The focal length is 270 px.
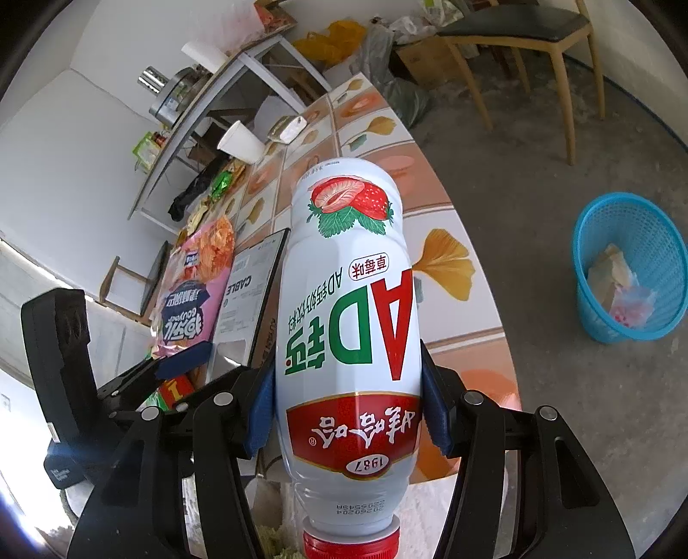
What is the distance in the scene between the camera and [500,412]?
0.211 feet

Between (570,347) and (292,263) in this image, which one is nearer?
(292,263)

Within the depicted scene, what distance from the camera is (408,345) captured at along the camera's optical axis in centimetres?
9.0

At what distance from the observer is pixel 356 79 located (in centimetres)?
37.1

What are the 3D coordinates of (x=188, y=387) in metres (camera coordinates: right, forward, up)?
(-0.178, 0.235, -0.113)

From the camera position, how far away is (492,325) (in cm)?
12.7

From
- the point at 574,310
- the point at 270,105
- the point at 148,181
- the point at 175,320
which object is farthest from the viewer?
the point at 270,105

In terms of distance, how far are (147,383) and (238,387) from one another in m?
0.146

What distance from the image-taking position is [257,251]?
0.209 metres

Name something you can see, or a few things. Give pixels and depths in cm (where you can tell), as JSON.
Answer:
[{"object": "white strawberry-milk bottle", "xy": [348, 318], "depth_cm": 8.8}, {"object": "tiled table", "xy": [452, 318], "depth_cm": 13.7}, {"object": "blue mesh wastebasket", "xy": [630, 267]}]

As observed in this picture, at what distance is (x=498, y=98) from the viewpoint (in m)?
0.757

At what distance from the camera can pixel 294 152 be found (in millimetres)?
359

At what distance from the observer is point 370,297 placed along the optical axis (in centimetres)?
9.2

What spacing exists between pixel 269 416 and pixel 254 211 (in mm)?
311

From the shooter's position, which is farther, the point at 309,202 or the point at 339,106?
the point at 339,106

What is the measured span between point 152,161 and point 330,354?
5.161 feet

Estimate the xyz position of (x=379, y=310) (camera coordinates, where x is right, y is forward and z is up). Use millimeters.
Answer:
(9, 90, -9)

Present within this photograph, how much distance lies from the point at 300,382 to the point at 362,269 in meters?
0.045
